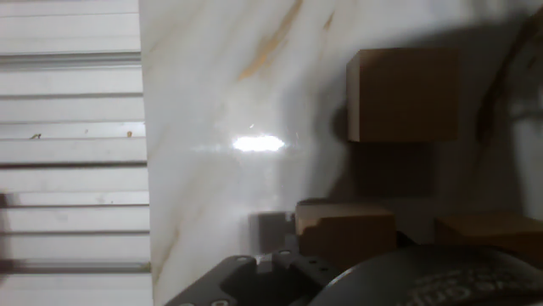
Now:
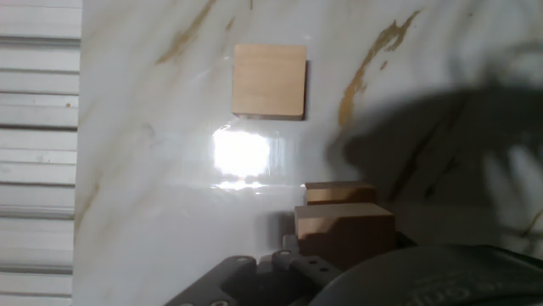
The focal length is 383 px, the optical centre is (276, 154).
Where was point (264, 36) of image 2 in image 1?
[372, 34]
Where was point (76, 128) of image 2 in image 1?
[146, 163]
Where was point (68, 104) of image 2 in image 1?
[129, 133]
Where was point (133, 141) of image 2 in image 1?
[216, 175]
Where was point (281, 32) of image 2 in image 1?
[394, 27]
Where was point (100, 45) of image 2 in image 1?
[167, 58]
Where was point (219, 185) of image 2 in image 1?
hidden
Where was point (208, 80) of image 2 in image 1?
[304, 94]
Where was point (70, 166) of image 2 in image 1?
[142, 209]
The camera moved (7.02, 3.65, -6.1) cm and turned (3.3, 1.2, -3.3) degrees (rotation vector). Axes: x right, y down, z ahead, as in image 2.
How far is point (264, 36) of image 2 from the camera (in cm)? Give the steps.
Match in image 1: (372, 34)
Lens distortion: small
Corrected for the turn = (372, 34) rotated by (-3.3, -1.2, 3.3) degrees = (368, 64)
Parallax in x = 368 - 264 = 104 px
Pixels from centre = 368 - 276 = 92 px
Depth = (focal length × move right - pixels from centre × move ahead) / parallax = (383 × 7.02 - 92 × (-6.1)) / 104 = (2688.66 - (-561.2)) / 104 = 3249.86 / 104 = 31.2 cm
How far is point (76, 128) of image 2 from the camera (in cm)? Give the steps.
Match in image 1: (146, 163)
Lens distortion: small
Corrected for the turn = (146, 163) rotated by (-3.3, -1.2, 3.3) degrees = (136, 177)
Parallax in x = 136 - 76 = 60 px
Pixels from centre = 136 - 276 = -140 px
Depth = (focal length × move right - pixels from centre × move ahead) / parallax = (383 × 7.02 - (-140) × (-6.1)) / 60 = (2688.66 - 854) / 60 = 1834.66 / 60 = 30.6 cm
